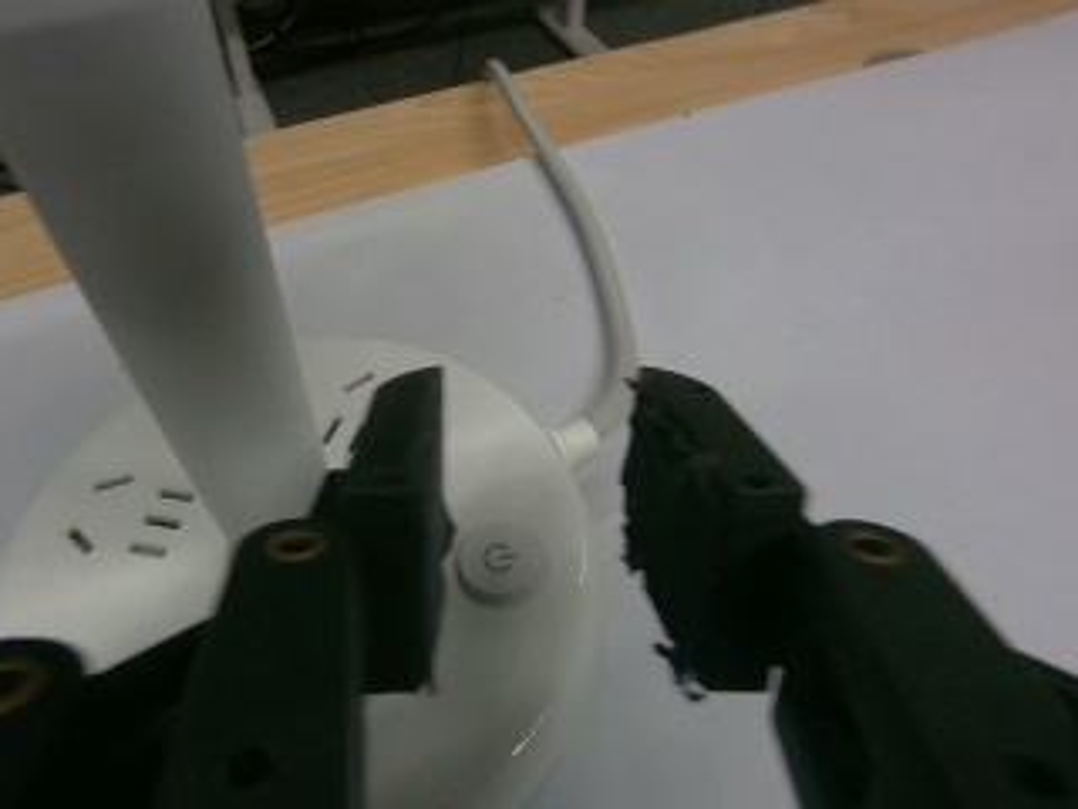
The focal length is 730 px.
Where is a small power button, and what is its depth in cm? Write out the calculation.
Pixel: (500, 547)
Opposite edges: (459, 564), (544, 564)
Size in the image = 544 − 459 = 85 px
Physical size ≈ 1.6 cm
Depth = focal length × physical size ÷ size in the image = 730 × 1.6 ÷ 85 = 13.7 cm
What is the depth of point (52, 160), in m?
0.069
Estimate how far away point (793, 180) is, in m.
0.267
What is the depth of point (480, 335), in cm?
21.9
